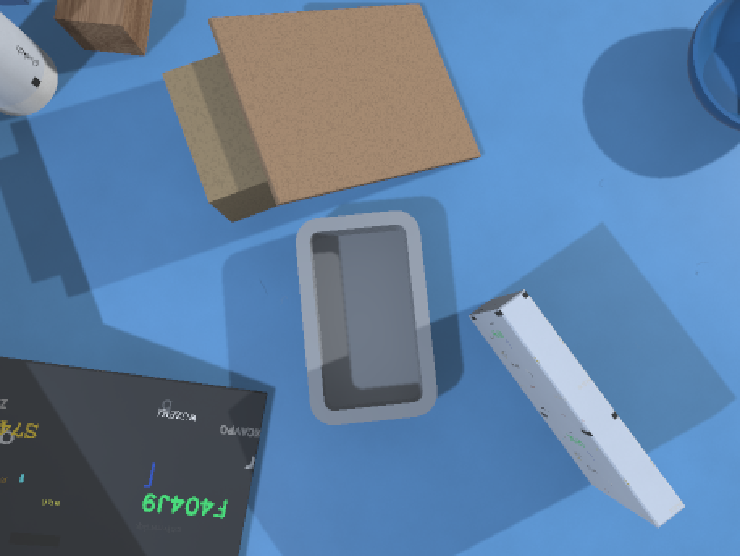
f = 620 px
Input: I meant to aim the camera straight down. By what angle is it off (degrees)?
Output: 5
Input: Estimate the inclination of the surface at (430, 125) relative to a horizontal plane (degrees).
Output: 27
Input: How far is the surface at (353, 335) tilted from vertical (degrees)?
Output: 90
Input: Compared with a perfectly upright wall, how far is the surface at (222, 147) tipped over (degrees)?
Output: 90
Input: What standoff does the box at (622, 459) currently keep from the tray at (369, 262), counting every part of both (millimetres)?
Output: 24
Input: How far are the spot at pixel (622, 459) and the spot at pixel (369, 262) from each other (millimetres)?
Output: 159
